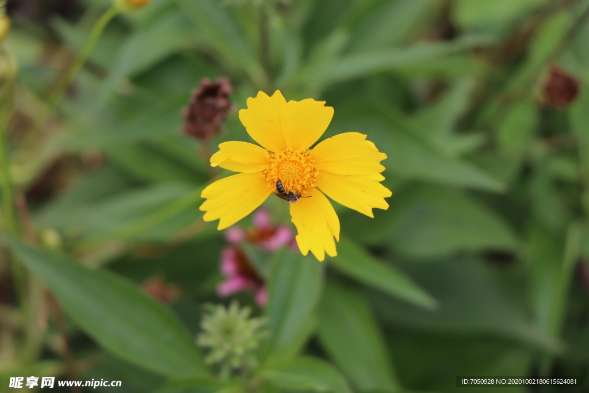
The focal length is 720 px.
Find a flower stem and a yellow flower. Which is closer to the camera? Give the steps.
Flower stem: at (80, 57), depth ≈ 23.0 cm
Yellow flower: at (295, 170), depth ≈ 17.0 cm
Compare the depths: 17.0 < 23.0
Closer to the camera: yellow flower
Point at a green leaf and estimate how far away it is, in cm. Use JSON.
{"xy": [384, 61], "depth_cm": 22.6}
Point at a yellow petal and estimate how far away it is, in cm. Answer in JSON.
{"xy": [355, 191], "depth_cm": 16.8}
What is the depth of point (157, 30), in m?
0.25
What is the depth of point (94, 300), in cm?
20.5
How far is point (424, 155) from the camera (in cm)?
22.6
